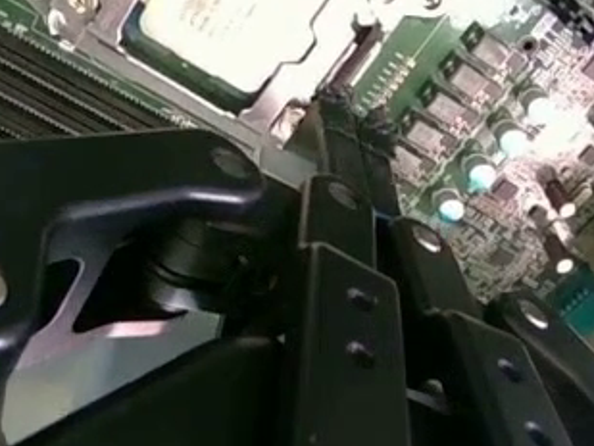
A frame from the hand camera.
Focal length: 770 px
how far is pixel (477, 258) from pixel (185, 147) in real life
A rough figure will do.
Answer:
17 centimeters
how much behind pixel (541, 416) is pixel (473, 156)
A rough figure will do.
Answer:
15 centimeters
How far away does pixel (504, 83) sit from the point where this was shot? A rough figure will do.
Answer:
22 centimeters
